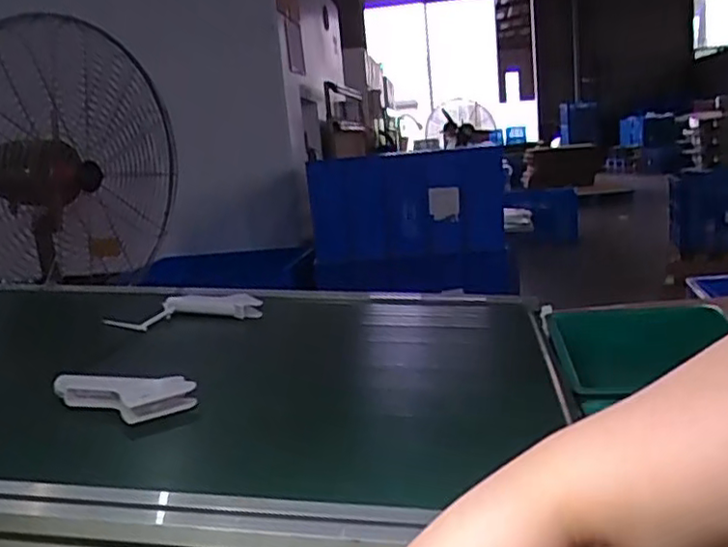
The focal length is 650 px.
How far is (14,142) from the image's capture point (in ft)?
4.043

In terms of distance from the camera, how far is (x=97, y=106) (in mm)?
1327

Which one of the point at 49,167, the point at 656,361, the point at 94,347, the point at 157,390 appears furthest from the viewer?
the point at 49,167

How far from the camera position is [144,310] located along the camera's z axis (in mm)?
1085

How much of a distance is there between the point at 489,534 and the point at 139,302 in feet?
3.025

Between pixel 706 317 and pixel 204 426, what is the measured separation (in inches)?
31.39

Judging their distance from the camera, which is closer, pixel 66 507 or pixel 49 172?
pixel 66 507

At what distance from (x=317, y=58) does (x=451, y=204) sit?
2.995 ft

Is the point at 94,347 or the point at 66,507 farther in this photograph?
the point at 94,347

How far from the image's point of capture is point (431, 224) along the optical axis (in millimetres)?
2234

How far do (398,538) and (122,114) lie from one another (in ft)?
3.972

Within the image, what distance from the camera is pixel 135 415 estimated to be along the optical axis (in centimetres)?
62.2

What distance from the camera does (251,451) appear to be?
101.1 centimetres

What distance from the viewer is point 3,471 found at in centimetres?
129.7

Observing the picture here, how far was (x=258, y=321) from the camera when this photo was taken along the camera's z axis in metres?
0.959

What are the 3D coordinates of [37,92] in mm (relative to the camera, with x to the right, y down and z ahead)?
(-622, -344, 1239)

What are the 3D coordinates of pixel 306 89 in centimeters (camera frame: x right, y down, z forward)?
(-23.5, -75.2, 266.5)

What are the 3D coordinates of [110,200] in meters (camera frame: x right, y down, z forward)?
(-0.559, -0.161, 1.437)

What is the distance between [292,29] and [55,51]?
3.523 ft

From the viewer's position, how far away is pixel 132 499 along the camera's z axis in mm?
479

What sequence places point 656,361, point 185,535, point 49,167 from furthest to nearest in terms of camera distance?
point 49,167 → point 656,361 → point 185,535

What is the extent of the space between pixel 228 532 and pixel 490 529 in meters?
0.235

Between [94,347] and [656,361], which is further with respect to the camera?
[94,347]
